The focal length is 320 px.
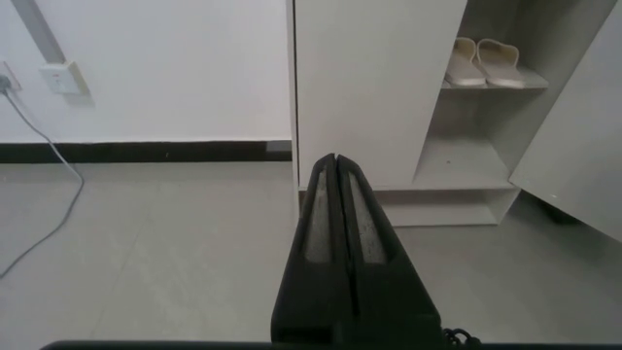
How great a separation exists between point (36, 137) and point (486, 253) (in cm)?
114.2

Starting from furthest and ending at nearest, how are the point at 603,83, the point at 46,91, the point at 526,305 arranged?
the point at 46,91, the point at 526,305, the point at 603,83

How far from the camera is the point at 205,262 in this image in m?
0.67

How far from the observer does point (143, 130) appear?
0.82 metres

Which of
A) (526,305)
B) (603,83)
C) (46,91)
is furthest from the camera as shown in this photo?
(46,91)

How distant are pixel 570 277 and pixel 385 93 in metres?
0.57

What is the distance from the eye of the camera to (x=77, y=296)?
0.61 metres

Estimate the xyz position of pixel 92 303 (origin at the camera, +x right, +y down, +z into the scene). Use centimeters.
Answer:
(-41.1, 23.7, 60.4)

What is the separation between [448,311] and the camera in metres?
0.60

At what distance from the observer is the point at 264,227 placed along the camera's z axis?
2.406 feet

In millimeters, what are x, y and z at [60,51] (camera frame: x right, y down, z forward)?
(-536, -277, 685)

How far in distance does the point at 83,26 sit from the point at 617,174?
101.7 cm

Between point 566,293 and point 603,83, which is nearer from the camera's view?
point 603,83

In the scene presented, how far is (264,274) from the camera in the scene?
647 mm

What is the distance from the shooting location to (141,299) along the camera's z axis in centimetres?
60.8

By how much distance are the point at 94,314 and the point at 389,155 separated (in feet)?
2.02

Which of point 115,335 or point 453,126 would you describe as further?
point 453,126

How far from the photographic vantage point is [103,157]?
0.87m

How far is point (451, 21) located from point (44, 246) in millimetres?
894

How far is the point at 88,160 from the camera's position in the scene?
2.878ft

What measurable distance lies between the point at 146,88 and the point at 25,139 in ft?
1.28

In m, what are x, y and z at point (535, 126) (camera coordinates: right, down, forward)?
(0.421, -0.098, 0.589)

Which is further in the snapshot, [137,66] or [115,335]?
[137,66]
